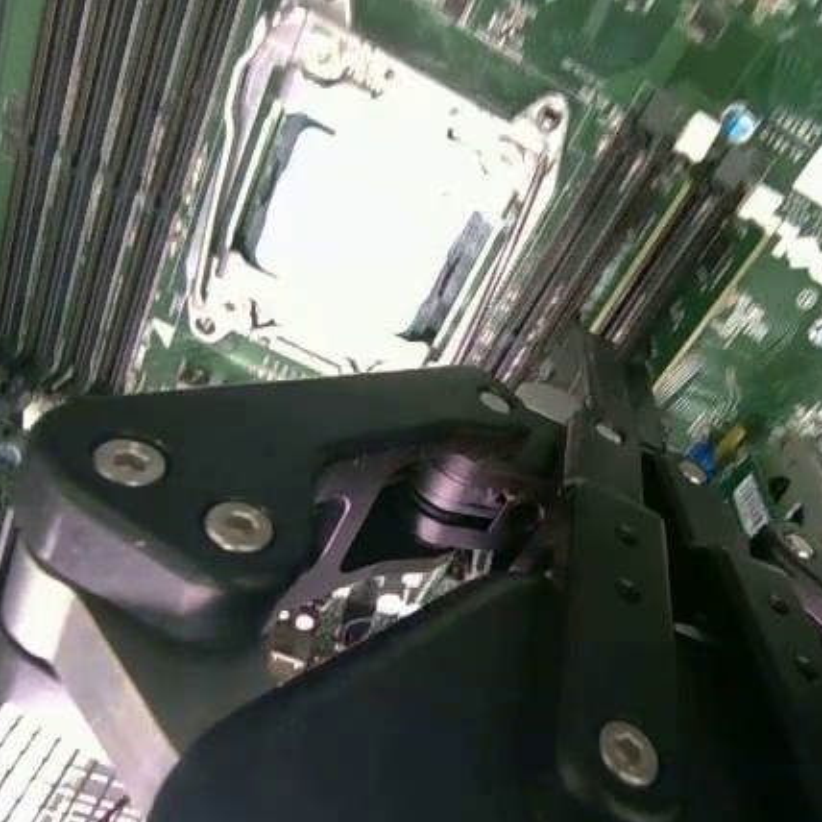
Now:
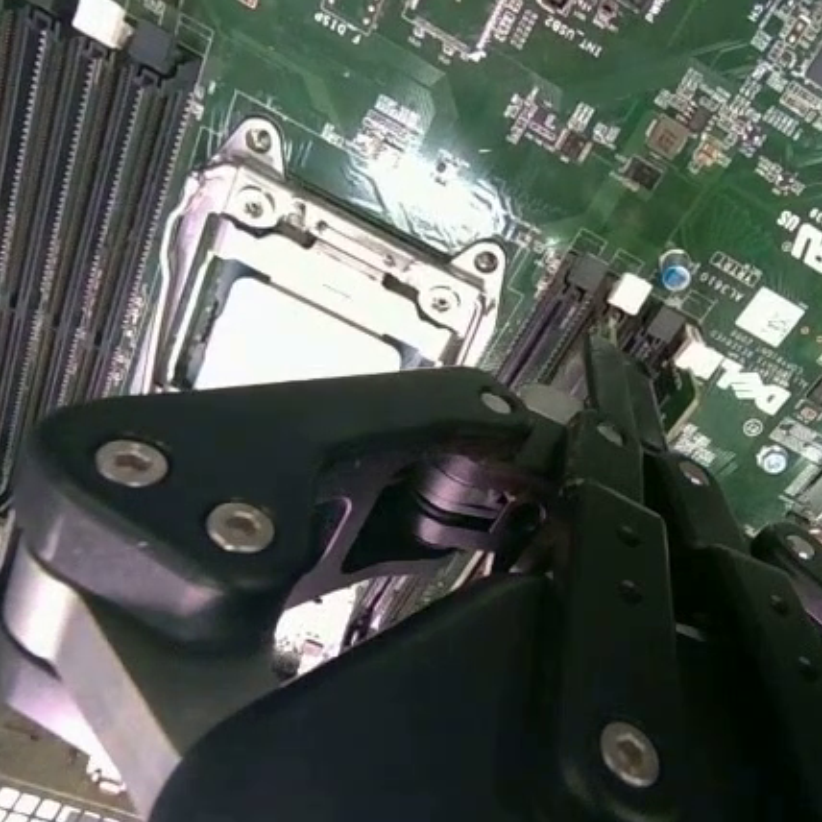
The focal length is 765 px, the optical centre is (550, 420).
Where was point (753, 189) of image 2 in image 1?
[817, 39]
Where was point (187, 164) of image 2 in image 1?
[254, 11]
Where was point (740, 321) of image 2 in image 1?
[797, 184]
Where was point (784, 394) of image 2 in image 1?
out of view
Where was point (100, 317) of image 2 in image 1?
[160, 181]
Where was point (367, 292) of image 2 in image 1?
[431, 148]
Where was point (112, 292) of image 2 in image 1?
[173, 153]
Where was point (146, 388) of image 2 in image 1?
[203, 259]
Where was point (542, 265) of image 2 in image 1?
[604, 123]
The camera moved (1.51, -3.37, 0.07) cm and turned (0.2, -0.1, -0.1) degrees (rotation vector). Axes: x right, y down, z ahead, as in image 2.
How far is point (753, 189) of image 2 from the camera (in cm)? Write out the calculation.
Match in image 1: (817, 39)
Lens distortion: small
With the camera's turn undone = (817, 39) rotated by (-0.2, 0.1, 0.1) degrees = (819, 43)
Shift in y = 43 - 189 = -146 px
Pixels from centre = 43 - 420 = -377 px
Depth = (focal length × move down - pixels from centre × move ahead) / shift = (765 × (-3.37) - (-377) × 0.07) / (-146) = (-2578.05 - (-26.39)) / (-146) = -2551.66 / (-146) = 17.5 cm
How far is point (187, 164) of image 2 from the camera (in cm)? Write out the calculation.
Match in image 1: (254, 11)
Lens distortion: small
With the camera's turn undone = (254, 11) rotated by (-0.2, 0.1, 0.1) degrees = (257, 14)
Shift in y = 14 - 164 = -150 px
Pixels from centre = 14 - 420 = -406 px
Depth = (focal length × move down - pixels from centre × move ahead) / shift = (765 × (-3.37) - (-406) × 0.07) / (-150) = (-2578.05 - (-28.42)) / (-150) = -2549.63 / (-150) = 17.0 cm
